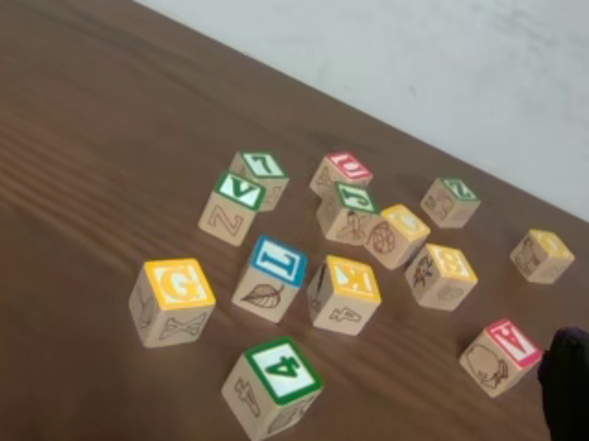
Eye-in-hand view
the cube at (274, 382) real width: 4.1 cm
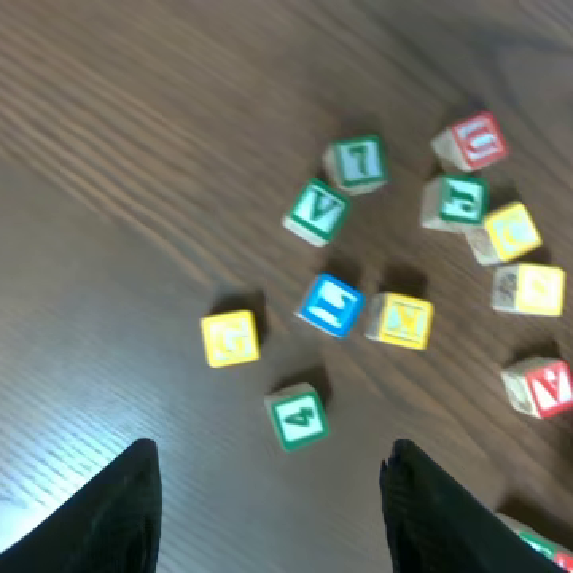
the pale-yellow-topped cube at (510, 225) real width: 2.8 cm
